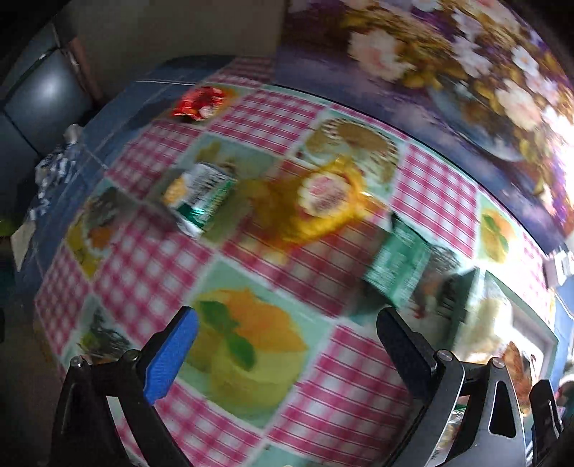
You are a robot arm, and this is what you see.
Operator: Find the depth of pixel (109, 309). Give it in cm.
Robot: 17 centimetres or so.
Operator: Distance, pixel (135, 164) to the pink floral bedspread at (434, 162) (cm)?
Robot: I'd need a view that shows the pink floral bedspread, and this one doesn't.
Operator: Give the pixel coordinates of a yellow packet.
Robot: (323, 200)
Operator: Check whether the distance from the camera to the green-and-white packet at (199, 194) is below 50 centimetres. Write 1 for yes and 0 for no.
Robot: 1
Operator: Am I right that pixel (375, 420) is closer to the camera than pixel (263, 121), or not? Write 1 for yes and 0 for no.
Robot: 1
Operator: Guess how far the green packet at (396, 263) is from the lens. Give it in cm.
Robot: It's about 16 centimetres away.
